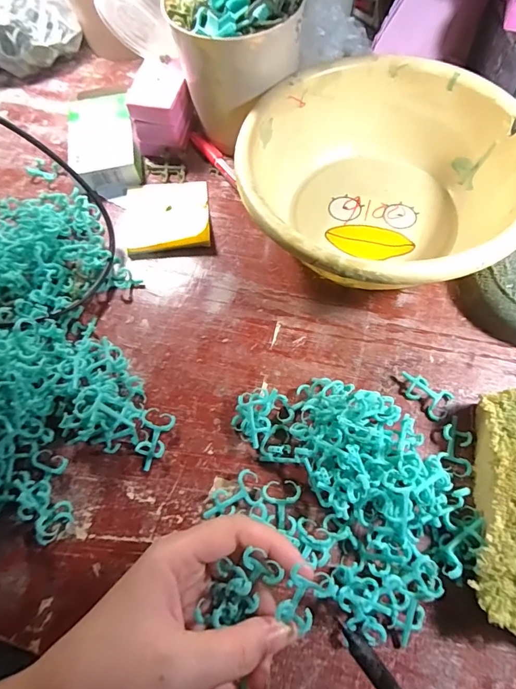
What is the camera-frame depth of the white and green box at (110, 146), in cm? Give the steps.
Opposite edges: (105, 95), (105, 198)
Actual span parallel to the image plane ~ 10.2 cm
Span in the image = 198 - 95 = 103 px
Focal length ~ 420 px
Depth = focal length * actual span / span in the image = 420 * 10.2 / 103 = 41.6 cm
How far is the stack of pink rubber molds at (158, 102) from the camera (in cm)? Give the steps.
Opposite edges: (148, 58), (172, 155)
Actual span parallel to the image plane ~ 9.8 cm
Span in the image = sqrt((172 - 148)**2 + (155 - 58)**2) = 100 px
Depth = focal length * actual span / span in the image = 420 * 9.8 / 100 = 41.2 cm
